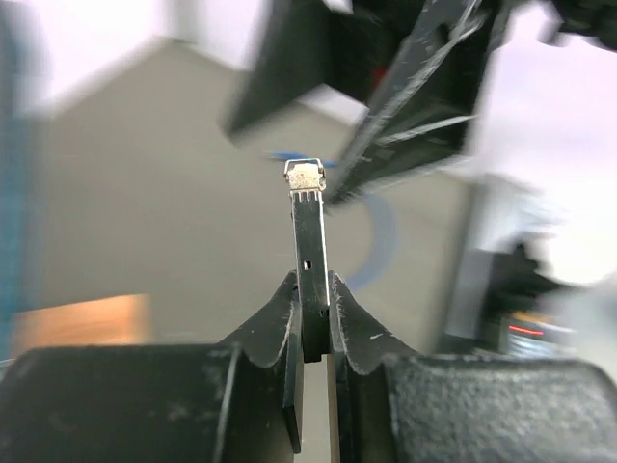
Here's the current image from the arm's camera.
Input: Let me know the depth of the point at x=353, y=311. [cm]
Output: It's about 10.2 cm away.
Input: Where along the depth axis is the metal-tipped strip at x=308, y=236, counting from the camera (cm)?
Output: 11.0 cm from the camera.
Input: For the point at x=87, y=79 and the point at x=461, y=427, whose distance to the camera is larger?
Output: The farther one is the point at x=87, y=79.
